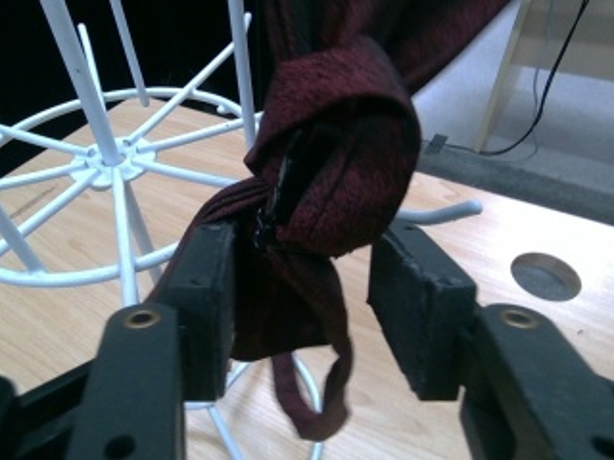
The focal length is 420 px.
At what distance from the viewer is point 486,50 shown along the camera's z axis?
217.5 centimetres

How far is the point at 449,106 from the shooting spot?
1.812 m

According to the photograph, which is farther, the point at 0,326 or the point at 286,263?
the point at 0,326

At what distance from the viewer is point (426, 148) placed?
1.611 meters

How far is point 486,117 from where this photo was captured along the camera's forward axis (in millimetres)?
1485

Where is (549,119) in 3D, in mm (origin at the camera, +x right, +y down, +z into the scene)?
(946, -433, 1711)

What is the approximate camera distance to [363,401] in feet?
0.909

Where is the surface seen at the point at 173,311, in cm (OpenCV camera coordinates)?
(-2.2, 1.4, 6.8)

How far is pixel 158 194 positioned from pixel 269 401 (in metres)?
0.251

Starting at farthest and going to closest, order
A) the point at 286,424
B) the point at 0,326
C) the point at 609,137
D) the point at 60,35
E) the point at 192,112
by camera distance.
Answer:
1. the point at 609,137
2. the point at 192,112
3. the point at 0,326
4. the point at 286,424
5. the point at 60,35

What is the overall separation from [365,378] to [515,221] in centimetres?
20.8

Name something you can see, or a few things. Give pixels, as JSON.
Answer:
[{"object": "dark red bow tie", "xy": [334, 144]}]

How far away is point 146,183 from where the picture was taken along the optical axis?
17.40 inches

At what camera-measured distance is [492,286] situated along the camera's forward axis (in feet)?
1.116

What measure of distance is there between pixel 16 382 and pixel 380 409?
258 millimetres

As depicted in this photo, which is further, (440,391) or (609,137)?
(609,137)

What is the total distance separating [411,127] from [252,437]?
0.243 meters

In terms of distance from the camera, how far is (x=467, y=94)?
1873 mm
